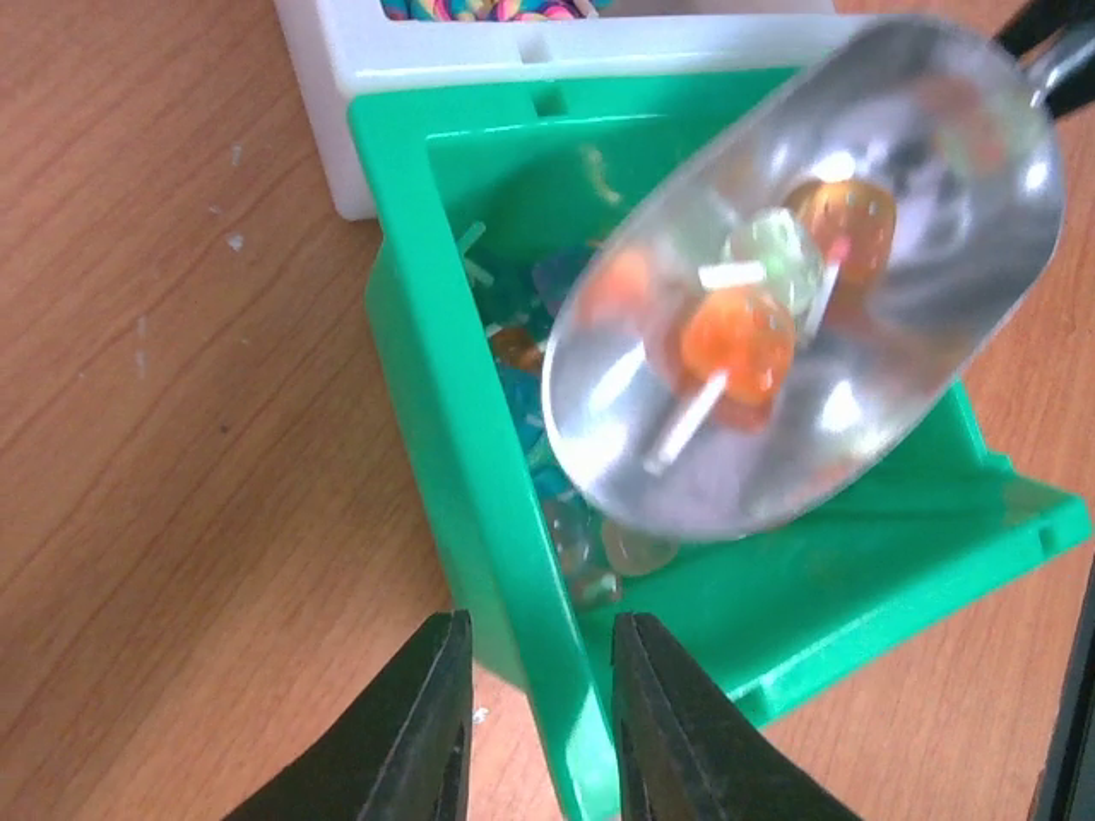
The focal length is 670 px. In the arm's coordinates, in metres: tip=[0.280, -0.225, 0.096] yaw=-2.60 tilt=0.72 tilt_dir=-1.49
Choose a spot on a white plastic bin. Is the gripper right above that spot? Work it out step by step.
White plastic bin: pixel (351, 52)
Going straight down, the gripper lands at: (530, 649)
Gap right in the image ≈ -0.031 m
Gap up in the image ≈ 0.094 m
Image right, in the arm's axes = (cos(yaw), sin(yaw)) = (cos(-2.60), sin(-2.60)) = (-0.857, -0.516)
Image up, in the arm's axes = (-sin(yaw), cos(yaw)) = (0.516, -0.857)
Move = gap right × image right + gap up × image up = -0.031 × (-0.857, -0.516) + 0.094 × (0.516, -0.857) = (0.075, -0.065) m
Goal = tip + move = (0.280, -0.225) + (0.075, -0.065) = (0.355, -0.290) m
Distance to move = √(0.075² + (-0.065)²) = 0.099 m
Lined up (within 0.02 m)? 0.099 ≥ 0.02, so no
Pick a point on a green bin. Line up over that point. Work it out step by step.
Green bin: pixel (781, 611)
Going straight down, the gripper lands at: (530, 649)
Gap right in the image ≈ 0.062 m
Gap up in the image ≈ 0.001 m
Image right, in the arm's axes = (cos(yaw), sin(yaw)) = (cos(-2.60), sin(-2.60)) = (-0.857, -0.516)
Image up, in the arm's axes = (-sin(yaw), cos(yaw)) = (0.516, -0.857)
Move = gap right × image right + gap up × image up = 0.062 × (-0.857, -0.516) + 0.001 × (0.516, -0.857) = (-0.053, -0.033) m
Goal = tip + move = (0.280, -0.225) + (-0.053, -0.033) = (0.227, -0.258) m
Distance to move = √((-0.053)² + (-0.033)²) = 0.062 m
Lined up to begin with (within 0.02 m)? 0.062 ≥ 0.02, so no
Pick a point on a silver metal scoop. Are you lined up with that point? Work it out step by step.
Silver metal scoop: pixel (921, 120)
Going straight down, the gripper lands at: (530, 649)
Gap right in the image ≈ 0.074 m
Gap up in the image ≈ 0.096 m
Image right, in the arm's axes = (cos(yaw), sin(yaw)) = (cos(-2.60), sin(-2.60)) = (-0.857, -0.516)
Image up, in the arm's axes = (-sin(yaw), cos(yaw)) = (0.516, -0.857)
Move = gap right × image right + gap up × image up = 0.074 × (-0.857, -0.516) + 0.096 × (0.516, -0.857) = (-0.014, -0.120) m
Goal = tip + move = (0.280, -0.225) + (-0.014, -0.120) = (0.266, -0.345) m
Distance to move = √((-0.014)² + (-0.120)²) = 0.121 m
Lined up (within 0.02 m)? 0.121 ≥ 0.02, so no
